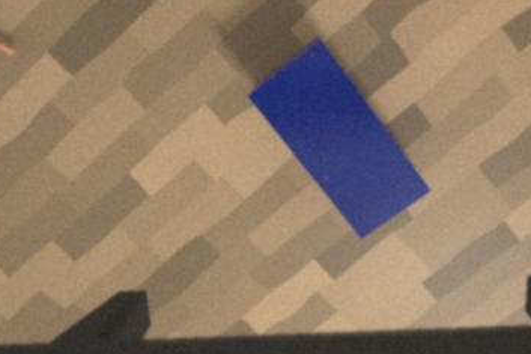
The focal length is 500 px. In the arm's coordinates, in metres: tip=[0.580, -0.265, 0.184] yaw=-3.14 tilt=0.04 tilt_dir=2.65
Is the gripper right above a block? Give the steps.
Block: pixel (337, 137)
Where the gripper would land: (320, 163)
Gap right in the picture ≈ 0.008 m
Gap up in the picture ≈ 0.012 m
Picture right, in the arm's axes = (cos(yaw), sin(yaw)) = (cos(-3.14), sin(-3.14)) = (-1.000, -0.002)
Picture up, in the arm's axes = (-sin(yaw), cos(yaw)) = (0.002, -1.000)
Move = gap right * picture right + gap up * picture up = 0.008 * (-1.000, -0.002) + 0.012 * (0.002, -1.000) = (-0.008, -0.012) m
Goal = tip + move = (0.580, -0.265) + (-0.008, -0.012) = (0.572, -0.277) m
Distance to move = sqrt((-0.008)^2 + (-0.012)^2) = 0.014 m
Lined up (within 0.02 m)? 0.014 < 0.02, so yes
